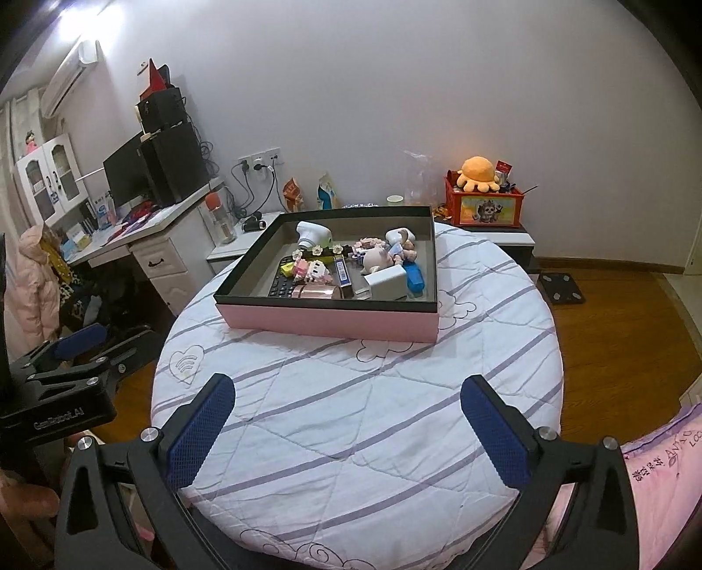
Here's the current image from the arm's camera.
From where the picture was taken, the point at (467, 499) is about 16.0 centimetres away.
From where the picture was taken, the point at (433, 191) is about 114.9 centimetres away.
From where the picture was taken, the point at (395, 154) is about 109.8 centimetres away.
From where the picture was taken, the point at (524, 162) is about 97.9 centimetres away.
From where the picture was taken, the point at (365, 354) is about 29.5 centimetres away.
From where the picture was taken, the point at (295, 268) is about 36.9 centimetres away.
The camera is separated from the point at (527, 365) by 23.7 centimetres.
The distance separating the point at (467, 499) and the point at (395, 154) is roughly 126.2 centimetres.
